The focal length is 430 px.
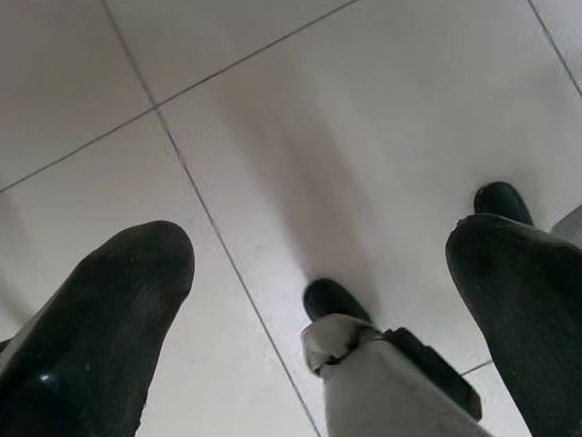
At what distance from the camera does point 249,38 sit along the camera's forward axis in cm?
63.8

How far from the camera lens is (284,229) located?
0.637 meters

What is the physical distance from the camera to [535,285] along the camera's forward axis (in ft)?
0.236

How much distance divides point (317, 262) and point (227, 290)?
0.457 ft

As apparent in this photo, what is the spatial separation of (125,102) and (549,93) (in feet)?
2.076

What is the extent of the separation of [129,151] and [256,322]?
1.048 feet

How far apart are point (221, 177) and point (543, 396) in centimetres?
59.9

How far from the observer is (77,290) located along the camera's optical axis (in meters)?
0.068

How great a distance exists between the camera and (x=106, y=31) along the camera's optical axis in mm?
658

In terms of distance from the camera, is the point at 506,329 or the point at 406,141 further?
the point at 406,141

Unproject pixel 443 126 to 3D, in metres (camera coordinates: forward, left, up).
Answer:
(0.636, -0.224, 0.135)

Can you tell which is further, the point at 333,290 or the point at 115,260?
the point at 333,290

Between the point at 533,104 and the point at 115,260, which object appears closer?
the point at 115,260

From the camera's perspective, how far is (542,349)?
0.233 feet

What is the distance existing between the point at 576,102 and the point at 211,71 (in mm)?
541

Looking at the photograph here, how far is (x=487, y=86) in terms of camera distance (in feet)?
2.094

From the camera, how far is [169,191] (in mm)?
648

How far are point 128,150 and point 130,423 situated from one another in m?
0.628

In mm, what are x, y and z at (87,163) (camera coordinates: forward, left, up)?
(656, 311, 84)

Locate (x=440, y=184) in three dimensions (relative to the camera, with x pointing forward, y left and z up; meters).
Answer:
(0.633, -0.218, 0.050)

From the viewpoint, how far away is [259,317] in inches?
25.07
